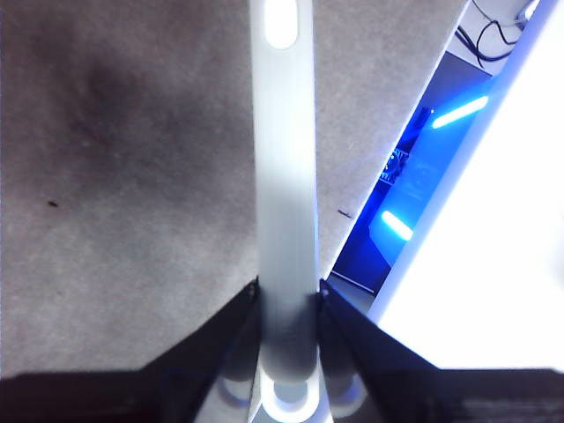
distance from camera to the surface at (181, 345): 89 mm
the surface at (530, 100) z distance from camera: 217 mm
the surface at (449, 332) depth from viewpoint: 233 mm
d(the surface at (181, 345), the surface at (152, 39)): 172 mm
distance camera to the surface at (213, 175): 216 mm
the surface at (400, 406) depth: 62 mm
